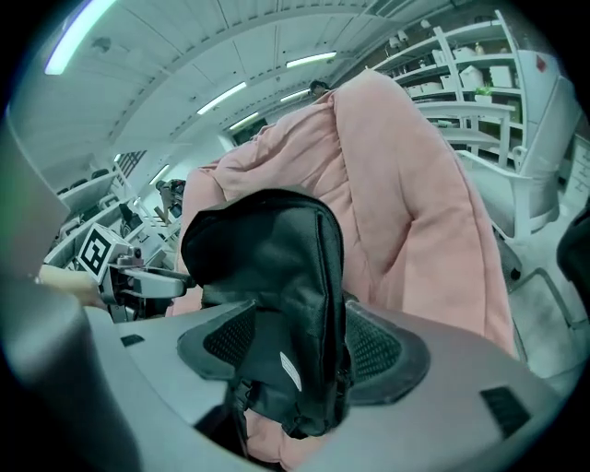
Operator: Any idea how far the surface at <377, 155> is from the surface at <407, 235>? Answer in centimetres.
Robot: It's about 12.9cm.
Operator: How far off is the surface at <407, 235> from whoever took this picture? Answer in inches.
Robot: It's 6.5in away.
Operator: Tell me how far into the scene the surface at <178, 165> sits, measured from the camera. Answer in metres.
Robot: Estimated at 3.540m.
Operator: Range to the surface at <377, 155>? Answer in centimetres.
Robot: The depth is 18.0cm.
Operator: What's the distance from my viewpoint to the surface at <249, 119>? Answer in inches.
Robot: It's 162.4in away.
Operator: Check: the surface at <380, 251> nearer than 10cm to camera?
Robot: No.
